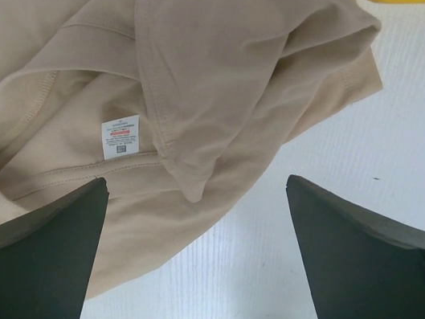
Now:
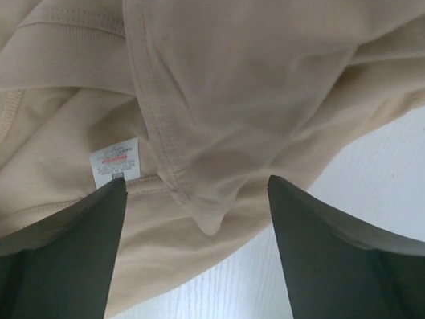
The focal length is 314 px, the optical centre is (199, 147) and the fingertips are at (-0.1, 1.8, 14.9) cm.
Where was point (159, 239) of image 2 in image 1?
[151, 208]
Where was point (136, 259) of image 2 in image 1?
[130, 229]
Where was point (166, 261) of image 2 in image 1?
[155, 232]
